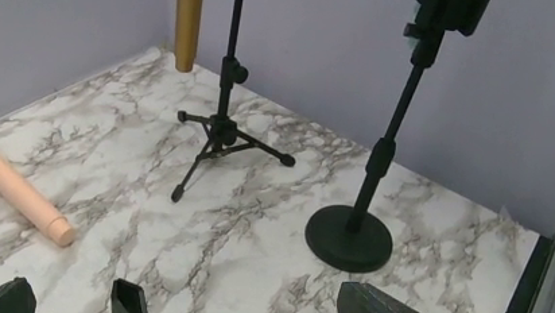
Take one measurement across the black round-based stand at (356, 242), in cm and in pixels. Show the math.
Real size ≈ 10.9 cm
Endpoints: (307, 223), (390, 255)
Apparent size = √((390 − 307)² + (255 − 223)²) = 89 px
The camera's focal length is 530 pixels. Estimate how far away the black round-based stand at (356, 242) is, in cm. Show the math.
Depth = focal length × real size / apparent size = 530 × 10.9 / 89 = 64.9 cm
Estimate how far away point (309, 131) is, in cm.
84.6
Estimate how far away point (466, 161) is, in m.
0.786
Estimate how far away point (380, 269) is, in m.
0.649
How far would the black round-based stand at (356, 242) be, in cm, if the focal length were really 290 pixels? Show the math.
Depth = focal length × real size / apparent size = 290 × 10.9 / 89 = 35.5 cm
